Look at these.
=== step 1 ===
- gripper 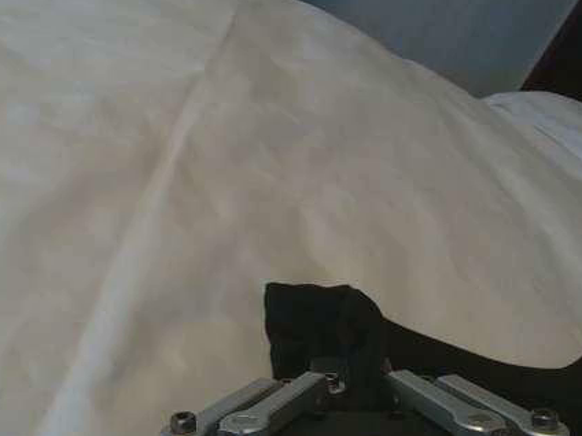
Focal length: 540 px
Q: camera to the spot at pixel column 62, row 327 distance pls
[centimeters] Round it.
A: roughly 20cm
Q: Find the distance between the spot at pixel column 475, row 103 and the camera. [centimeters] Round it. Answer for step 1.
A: roughly 120cm
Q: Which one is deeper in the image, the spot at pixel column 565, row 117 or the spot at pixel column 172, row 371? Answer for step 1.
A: the spot at pixel column 565, row 117
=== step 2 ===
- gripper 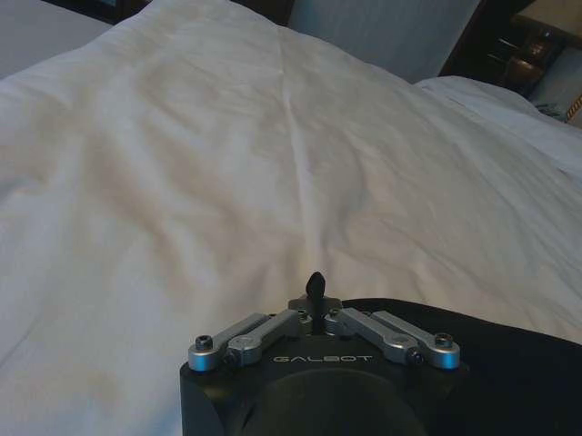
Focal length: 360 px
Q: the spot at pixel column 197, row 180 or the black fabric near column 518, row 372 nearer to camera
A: the black fabric near column 518, row 372
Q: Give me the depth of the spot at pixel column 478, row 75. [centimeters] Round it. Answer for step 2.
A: roughly 321cm
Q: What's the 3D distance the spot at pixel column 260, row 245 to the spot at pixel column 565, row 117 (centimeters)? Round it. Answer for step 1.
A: roughly 112cm
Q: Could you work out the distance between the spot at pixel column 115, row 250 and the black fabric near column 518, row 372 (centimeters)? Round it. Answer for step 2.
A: roughly 27cm
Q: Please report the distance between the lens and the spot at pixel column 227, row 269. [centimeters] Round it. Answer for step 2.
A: roughly 22cm
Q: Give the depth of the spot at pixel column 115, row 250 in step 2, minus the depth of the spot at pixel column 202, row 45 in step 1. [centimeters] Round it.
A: -34cm
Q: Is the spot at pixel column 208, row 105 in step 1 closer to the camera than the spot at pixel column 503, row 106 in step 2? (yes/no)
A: yes
